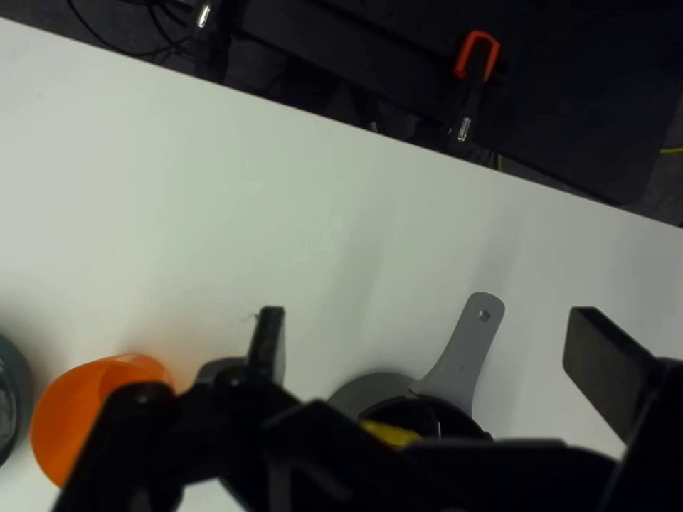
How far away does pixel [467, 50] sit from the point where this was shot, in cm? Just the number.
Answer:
42.3
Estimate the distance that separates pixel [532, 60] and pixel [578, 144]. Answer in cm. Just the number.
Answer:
8.4
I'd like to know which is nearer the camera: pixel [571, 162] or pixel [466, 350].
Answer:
pixel [466, 350]
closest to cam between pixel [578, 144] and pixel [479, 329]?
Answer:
pixel [479, 329]
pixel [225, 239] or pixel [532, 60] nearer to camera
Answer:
pixel [225, 239]
